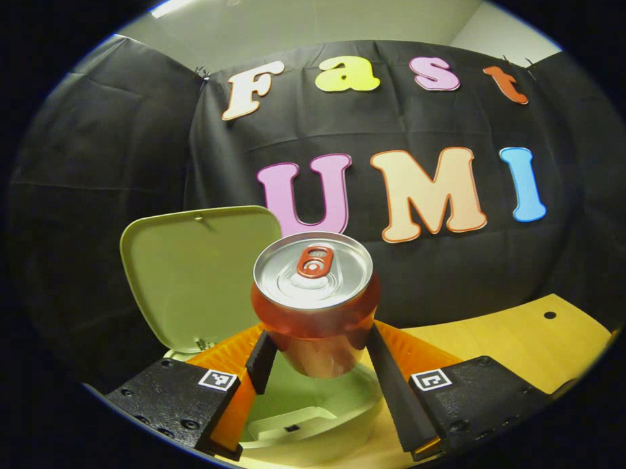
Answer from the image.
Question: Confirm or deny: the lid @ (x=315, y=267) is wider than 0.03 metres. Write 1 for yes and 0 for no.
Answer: 1

